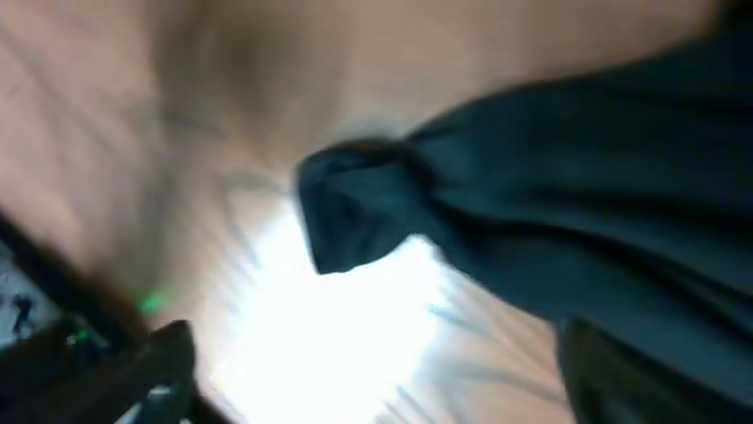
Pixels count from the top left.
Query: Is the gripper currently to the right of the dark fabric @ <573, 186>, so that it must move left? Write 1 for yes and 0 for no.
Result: 0
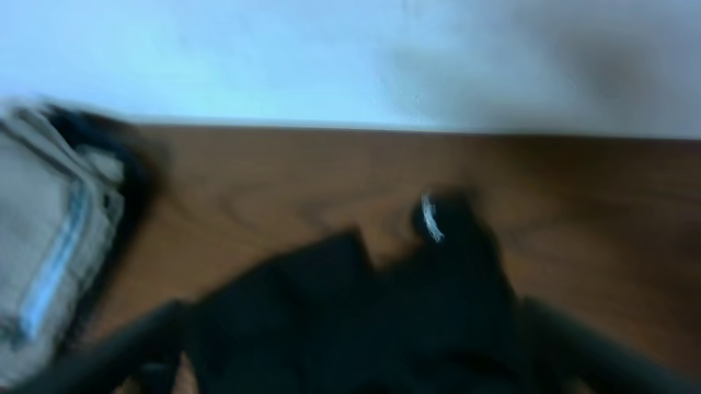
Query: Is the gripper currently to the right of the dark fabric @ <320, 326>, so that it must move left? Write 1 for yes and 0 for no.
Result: 1
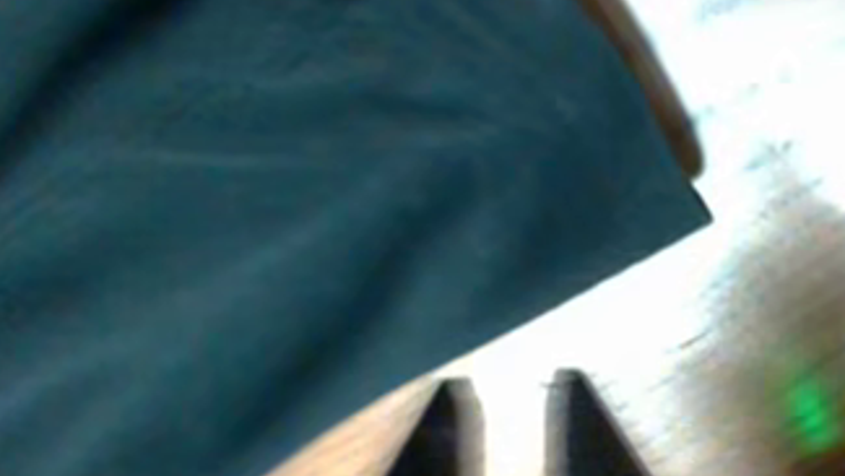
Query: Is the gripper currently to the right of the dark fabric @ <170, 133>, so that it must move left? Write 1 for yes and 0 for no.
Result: 1
